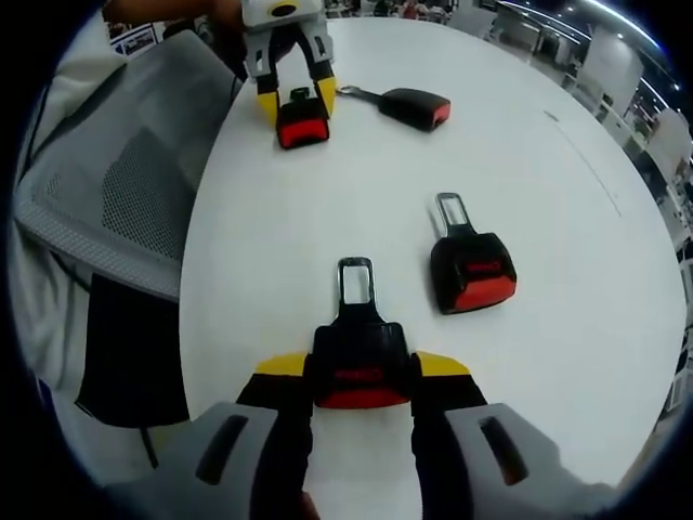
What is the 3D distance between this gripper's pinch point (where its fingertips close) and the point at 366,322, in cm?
2.7

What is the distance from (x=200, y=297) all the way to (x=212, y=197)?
0.102 meters

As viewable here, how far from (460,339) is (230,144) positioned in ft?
1.025

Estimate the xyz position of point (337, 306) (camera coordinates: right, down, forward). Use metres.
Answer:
(-0.011, 0.029, 0.145)

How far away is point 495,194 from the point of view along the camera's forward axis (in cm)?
18.9

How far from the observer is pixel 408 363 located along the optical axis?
0.361ft

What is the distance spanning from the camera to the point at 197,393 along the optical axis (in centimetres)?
11.4

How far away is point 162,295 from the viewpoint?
0.141 meters

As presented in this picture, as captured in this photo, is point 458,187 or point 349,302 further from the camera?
point 458,187

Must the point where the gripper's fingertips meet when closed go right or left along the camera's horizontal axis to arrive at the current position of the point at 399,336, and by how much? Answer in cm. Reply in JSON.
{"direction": "right", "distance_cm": 2.1}

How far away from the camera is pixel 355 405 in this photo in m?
0.102

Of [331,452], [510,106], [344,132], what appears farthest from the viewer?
[510,106]

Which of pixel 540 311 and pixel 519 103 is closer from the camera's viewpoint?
pixel 540 311

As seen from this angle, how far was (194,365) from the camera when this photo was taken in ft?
0.405

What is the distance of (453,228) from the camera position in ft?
0.504

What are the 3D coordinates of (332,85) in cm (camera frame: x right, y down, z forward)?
(-2.3, -19.3, 20.0)

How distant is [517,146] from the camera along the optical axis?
23.4 cm

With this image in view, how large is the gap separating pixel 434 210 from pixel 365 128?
0.435 feet

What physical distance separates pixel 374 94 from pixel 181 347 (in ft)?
1.110

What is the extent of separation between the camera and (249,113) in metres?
0.266

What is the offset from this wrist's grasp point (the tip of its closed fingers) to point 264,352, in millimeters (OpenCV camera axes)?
(-61, -3, 6)

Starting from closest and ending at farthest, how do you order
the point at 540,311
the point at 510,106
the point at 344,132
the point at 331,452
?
1. the point at 331,452
2. the point at 540,311
3. the point at 344,132
4. the point at 510,106

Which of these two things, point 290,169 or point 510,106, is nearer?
point 290,169

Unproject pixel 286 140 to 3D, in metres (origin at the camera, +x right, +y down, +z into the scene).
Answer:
(-0.067, -0.119, 0.200)

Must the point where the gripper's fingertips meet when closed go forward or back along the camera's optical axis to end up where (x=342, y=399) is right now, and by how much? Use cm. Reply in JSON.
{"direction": "back", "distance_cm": 2.4}

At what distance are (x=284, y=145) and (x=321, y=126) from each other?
1.70 inches

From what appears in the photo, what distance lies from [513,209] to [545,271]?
0.221 feet
